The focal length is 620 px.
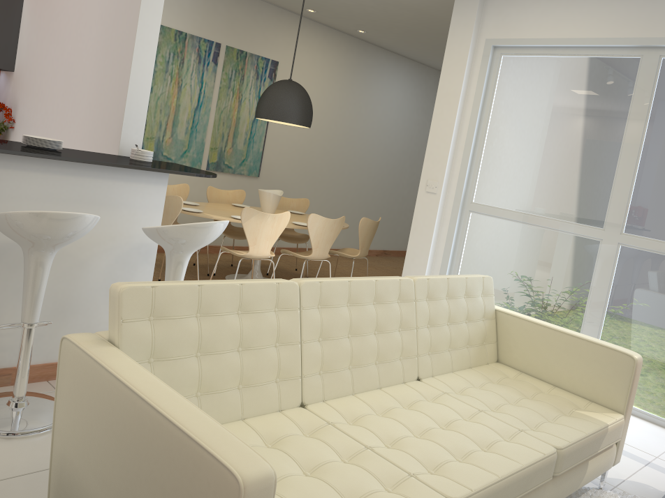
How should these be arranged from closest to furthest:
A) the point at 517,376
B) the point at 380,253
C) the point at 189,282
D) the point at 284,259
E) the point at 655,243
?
the point at 189,282 → the point at 517,376 → the point at 655,243 → the point at 284,259 → the point at 380,253

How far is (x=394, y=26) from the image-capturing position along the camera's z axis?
7.58 m

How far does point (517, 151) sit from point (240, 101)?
3.68 m

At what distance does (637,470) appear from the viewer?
362cm

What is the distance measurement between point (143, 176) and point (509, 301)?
127 inches

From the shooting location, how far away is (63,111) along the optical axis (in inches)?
181

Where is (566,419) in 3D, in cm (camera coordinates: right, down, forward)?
(109, 79, 294)

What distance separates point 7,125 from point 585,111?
4914mm

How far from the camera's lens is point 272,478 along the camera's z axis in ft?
4.60

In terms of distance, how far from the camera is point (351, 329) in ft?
9.00

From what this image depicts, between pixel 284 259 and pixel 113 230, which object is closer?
pixel 113 230

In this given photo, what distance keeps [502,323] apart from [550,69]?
2490 mm

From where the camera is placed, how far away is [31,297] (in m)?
2.80

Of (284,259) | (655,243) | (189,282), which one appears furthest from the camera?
(284,259)

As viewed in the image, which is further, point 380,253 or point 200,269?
point 380,253

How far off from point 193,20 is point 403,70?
3.82 m

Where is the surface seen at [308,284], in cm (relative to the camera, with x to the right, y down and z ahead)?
(-10, 15, 256)

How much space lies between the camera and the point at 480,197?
5440 mm

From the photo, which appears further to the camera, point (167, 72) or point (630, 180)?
point (167, 72)

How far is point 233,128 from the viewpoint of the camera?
7.53 meters

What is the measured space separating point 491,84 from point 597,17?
1001 millimetres

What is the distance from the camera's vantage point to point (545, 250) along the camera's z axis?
503cm

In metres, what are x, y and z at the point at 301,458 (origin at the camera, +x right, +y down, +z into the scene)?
(-0.10, 0.70, 2.10)
